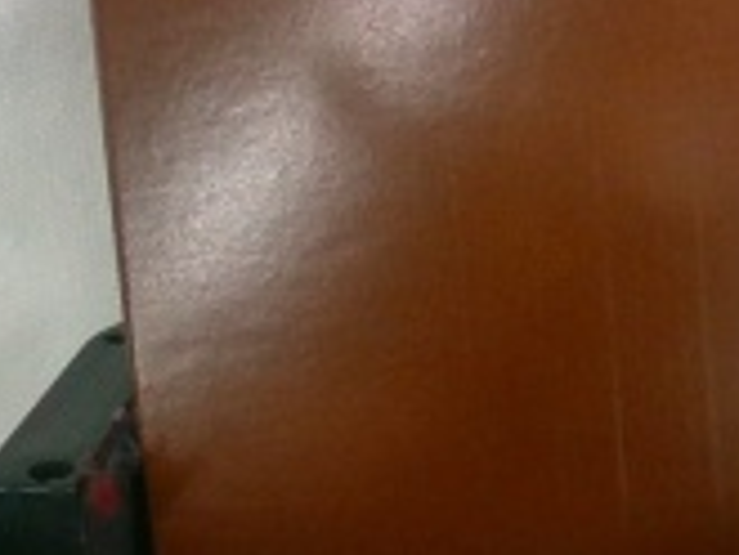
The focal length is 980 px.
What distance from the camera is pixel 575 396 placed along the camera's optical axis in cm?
7.1

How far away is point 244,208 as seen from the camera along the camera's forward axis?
72mm

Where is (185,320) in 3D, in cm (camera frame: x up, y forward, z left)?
(-0.3, 7.3, 1.4)

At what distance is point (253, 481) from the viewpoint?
73 mm

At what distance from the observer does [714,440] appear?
0.231 feet

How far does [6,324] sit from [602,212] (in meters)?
0.09

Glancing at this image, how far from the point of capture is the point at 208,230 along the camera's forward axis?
7.3 cm

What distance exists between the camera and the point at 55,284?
0.441 ft

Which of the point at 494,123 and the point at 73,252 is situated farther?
the point at 73,252

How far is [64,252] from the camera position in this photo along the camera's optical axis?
0.440 ft

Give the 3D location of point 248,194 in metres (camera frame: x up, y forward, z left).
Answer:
(0.006, 0.072, 0.009)

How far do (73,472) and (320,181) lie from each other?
0.03 m

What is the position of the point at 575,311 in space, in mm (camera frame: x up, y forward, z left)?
(-3, 71, -15)

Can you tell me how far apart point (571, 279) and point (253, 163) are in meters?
0.03

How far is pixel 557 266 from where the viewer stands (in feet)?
0.23

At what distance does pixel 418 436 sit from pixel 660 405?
1.8cm

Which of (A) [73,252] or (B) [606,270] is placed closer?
(B) [606,270]

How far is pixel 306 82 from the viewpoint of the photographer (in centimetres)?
7.2

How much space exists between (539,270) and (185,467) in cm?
3.0
